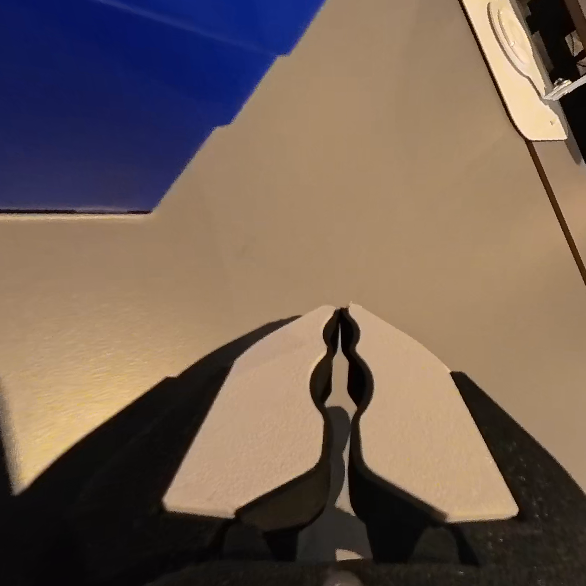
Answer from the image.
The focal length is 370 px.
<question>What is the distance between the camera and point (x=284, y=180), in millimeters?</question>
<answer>179 mm.</answer>
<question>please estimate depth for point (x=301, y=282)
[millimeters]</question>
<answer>164 mm.</answer>
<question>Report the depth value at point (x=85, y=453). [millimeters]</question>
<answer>107 mm.</answer>
